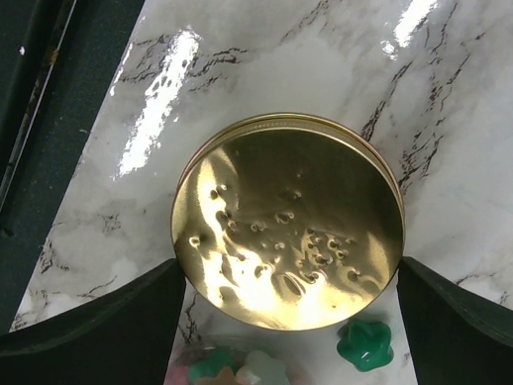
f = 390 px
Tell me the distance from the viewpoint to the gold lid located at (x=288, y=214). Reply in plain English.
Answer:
As far as I can tell, the gold lid located at (x=288, y=214) is 14.3 cm from the camera.
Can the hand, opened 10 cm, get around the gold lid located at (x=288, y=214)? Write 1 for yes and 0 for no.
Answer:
1
